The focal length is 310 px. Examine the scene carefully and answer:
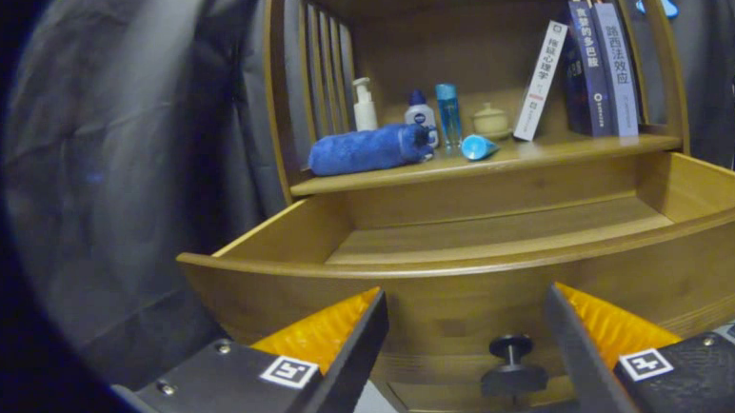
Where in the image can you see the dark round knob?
[513, 366]

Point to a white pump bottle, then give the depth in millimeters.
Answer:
[365, 105], 628 millimeters

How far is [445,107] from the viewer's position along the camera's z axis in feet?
1.942

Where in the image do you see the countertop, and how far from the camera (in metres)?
(574, 152), 0.304 metres

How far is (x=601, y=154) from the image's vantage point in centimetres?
28.5

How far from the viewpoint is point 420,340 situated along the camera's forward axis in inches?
6.62

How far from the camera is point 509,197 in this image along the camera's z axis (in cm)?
43.7

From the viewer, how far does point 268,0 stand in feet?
1.171

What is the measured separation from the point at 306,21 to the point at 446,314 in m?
0.558

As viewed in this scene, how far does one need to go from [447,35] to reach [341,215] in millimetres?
516

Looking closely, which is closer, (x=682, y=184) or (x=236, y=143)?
(x=682, y=184)

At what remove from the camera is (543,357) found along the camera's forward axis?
0.486 feet

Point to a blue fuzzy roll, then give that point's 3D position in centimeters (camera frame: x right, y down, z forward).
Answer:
(369, 149), at (0.2, -9.2, 44.2)

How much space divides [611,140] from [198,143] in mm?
841

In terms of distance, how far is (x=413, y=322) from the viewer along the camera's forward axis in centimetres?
16.3

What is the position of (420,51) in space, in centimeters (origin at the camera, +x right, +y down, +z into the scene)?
(10.1, -40.9, 63.5)

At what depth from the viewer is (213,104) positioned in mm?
709

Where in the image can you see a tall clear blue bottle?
(447, 114)

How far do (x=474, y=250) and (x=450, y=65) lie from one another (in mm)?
502

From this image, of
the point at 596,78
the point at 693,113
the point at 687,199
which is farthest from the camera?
the point at 693,113

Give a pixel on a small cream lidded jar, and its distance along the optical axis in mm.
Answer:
(491, 121), 554 mm

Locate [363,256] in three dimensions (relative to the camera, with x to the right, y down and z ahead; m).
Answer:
(-0.008, 0.079, 0.432)

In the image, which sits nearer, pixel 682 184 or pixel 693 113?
pixel 682 184
